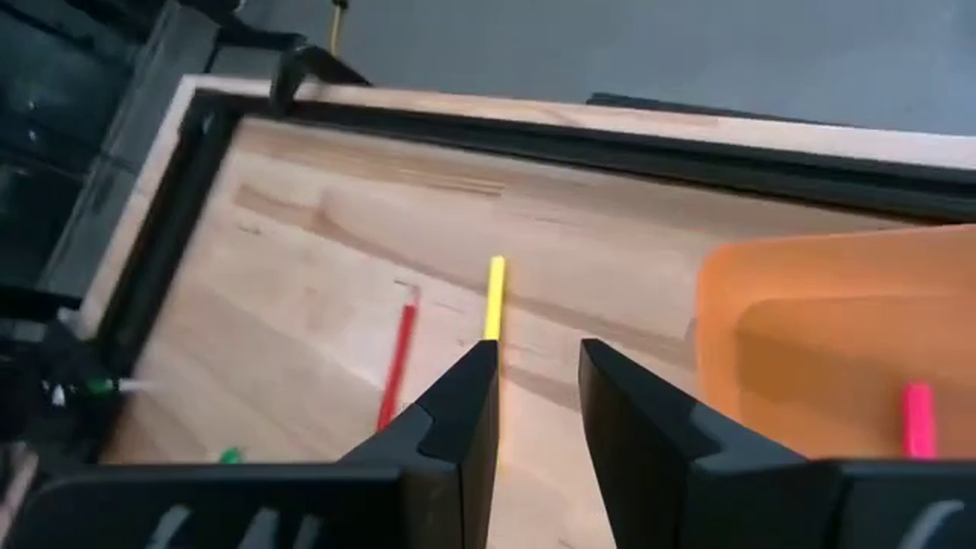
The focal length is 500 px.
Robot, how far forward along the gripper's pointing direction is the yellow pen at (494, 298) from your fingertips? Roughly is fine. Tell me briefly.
Approximately 0.20 metres.
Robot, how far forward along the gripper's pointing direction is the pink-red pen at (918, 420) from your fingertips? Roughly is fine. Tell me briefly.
Approximately 0.07 metres.
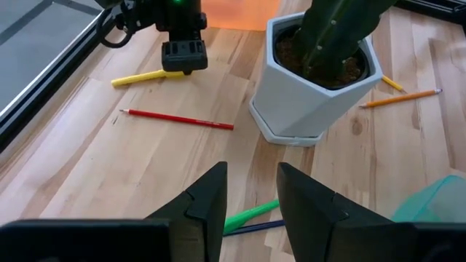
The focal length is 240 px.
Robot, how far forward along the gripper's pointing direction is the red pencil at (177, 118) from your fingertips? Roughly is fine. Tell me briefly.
Approximately 0.25 metres.
